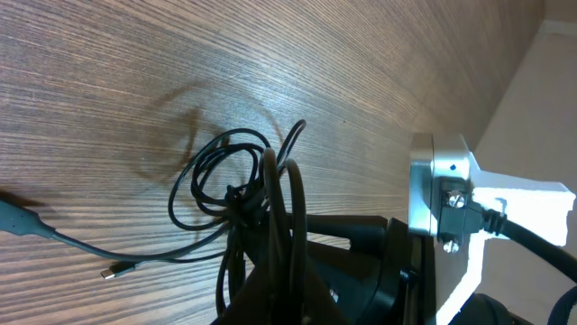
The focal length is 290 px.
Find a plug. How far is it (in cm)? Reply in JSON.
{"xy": [21, 222], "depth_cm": 17.2}
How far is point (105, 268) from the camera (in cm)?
22.4
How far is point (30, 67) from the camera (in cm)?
15.0
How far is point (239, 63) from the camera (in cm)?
22.8
